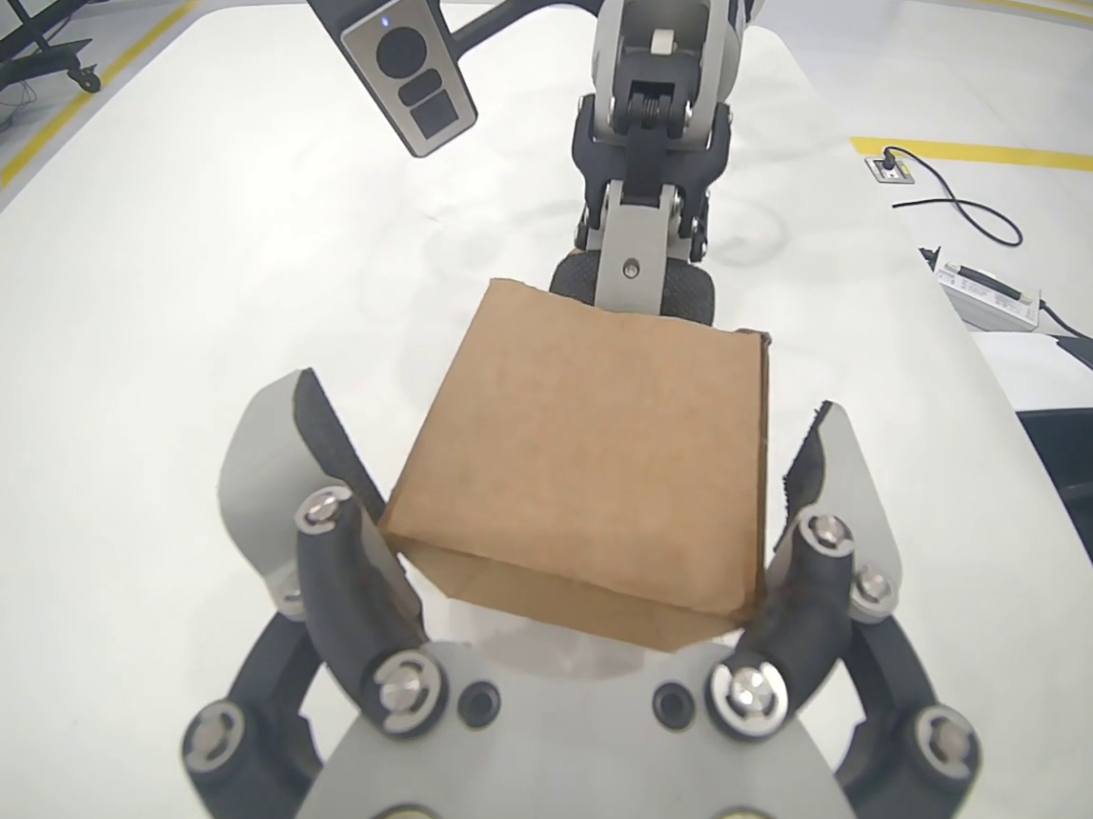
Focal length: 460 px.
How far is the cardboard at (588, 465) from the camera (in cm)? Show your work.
True size ≈ 8.0 cm
Edge pixels: (420, 430), (763, 502)
Apparent size = √((763 − 420)² + (502 − 430)²) = 350 px
Depth = focal length × true size ÷ apparent size = 460 × 8.0 ÷ 350 = 10.5 cm
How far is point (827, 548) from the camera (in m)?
0.081
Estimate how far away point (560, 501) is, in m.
0.097
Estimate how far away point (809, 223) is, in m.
0.288
